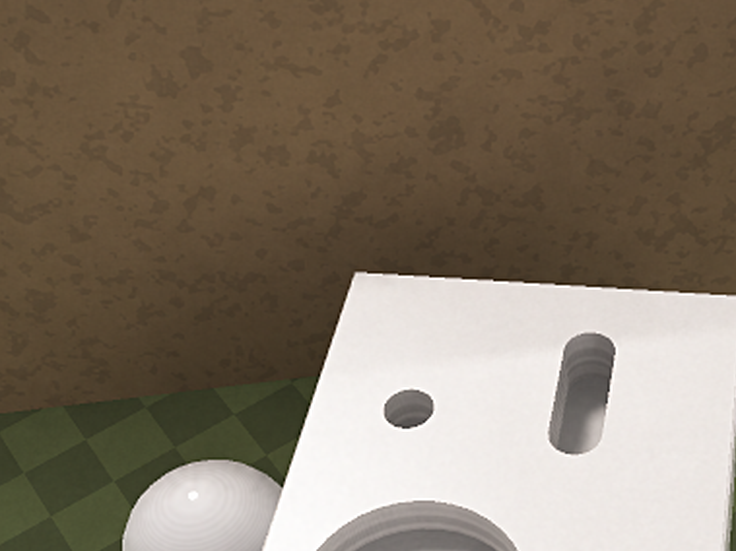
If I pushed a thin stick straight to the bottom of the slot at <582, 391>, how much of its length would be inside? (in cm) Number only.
1.1
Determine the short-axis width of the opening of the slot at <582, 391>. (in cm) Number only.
0.9
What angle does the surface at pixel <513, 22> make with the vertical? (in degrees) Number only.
0
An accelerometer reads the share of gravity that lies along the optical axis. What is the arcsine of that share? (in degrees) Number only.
43
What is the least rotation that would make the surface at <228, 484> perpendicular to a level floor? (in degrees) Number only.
66
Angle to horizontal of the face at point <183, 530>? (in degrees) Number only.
23
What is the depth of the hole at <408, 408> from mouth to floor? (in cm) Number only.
0.8
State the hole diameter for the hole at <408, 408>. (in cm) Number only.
0.8
